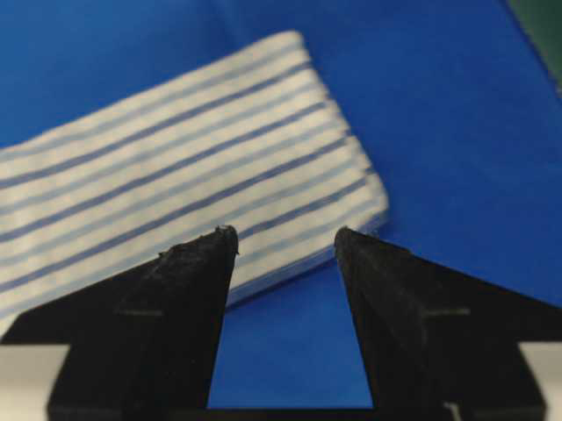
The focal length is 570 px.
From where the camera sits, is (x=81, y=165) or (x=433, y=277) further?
(x=81, y=165)

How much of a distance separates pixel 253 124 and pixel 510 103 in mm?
156

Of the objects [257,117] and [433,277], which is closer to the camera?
[433,277]

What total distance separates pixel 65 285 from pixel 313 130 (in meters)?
0.159

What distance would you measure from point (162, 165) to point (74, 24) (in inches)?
4.67

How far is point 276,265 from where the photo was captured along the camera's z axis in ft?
0.983

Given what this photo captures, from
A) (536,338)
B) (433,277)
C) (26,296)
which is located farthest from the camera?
(26,296)

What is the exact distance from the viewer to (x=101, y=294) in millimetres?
99

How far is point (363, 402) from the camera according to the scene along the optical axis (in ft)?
0.930

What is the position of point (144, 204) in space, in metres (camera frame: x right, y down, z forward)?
(-0.072, -0.008, 0.310)

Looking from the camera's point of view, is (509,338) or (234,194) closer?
(509,338)

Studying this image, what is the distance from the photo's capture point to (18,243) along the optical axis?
29.8cm

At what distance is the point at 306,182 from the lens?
316mm

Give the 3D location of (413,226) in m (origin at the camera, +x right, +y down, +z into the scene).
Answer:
(0.075, 0.004, 0.315)

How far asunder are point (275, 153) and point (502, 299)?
23.7 cm

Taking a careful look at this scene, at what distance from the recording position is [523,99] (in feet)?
1.132

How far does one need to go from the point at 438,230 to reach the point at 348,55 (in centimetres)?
12.2

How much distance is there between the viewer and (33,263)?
29.5 centimetres

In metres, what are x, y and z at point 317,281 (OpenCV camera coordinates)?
(0.021, 0.034, 0.304)

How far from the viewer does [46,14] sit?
36.0 cm

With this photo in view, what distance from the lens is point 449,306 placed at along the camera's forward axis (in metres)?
0.091

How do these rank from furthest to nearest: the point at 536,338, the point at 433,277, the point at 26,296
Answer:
1. the point at 26,296
2. the point at 433,277
3. the point at 536,338

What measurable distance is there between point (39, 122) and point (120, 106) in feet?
0.156
